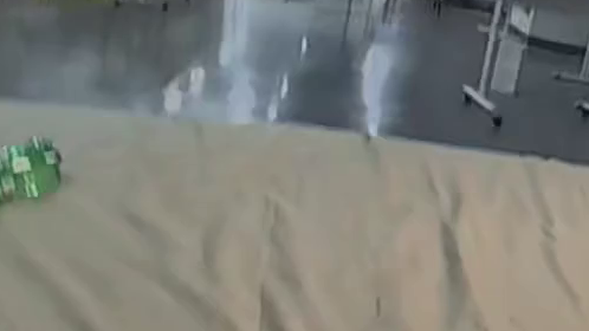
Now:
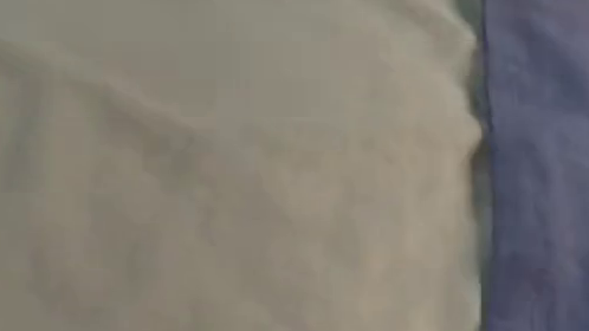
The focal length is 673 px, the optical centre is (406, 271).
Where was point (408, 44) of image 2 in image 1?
out of view
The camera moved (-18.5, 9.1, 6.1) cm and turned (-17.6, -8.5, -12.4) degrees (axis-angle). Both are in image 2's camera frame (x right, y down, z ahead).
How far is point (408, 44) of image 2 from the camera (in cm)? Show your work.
Match in image 1: out of view, so can't triangulate
Depth: about 33.9 cm
